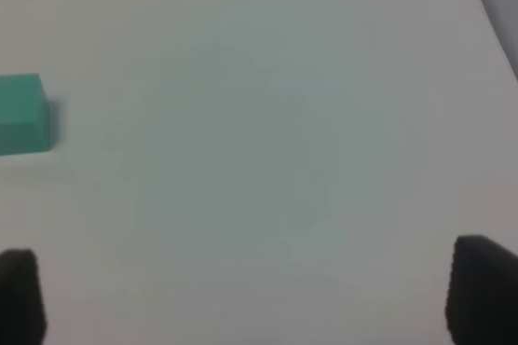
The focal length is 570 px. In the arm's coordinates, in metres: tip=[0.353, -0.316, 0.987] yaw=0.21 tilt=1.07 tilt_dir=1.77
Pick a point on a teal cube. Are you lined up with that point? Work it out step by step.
Teal cube: pixel (11, 115)
Where the gripper would land if it went straight down: below the picture
Offset right in the picture ≈ -0.130 m
Offset up in the picture ≈ 0.194 m
Picture right, in the arm's axes = (cos(yaw), sin(yaw)) = (cos(0.21), sin(0.21)) = (0.978, 0.208)
Picture up, in the arm's axes = (-sin(yaw), cos(yaw)) = (-0.208, 0.978)
Move = offset right * picture right + offset up * picture up = -0.130 * (0.978, 0.208) + 0.194 * (-0.208, 0.978) = (-0.167, 0.163) m
New position = tip + move = (0.353, -0.316) + (-0.167, 0.163) = (0.186, -0.153) m
Distance to move = sqrt((-0.167)^2 + 0.163^2) = 0.233 m
Lined up (within 0.02 m)? 0.233 >= 0.02, so no
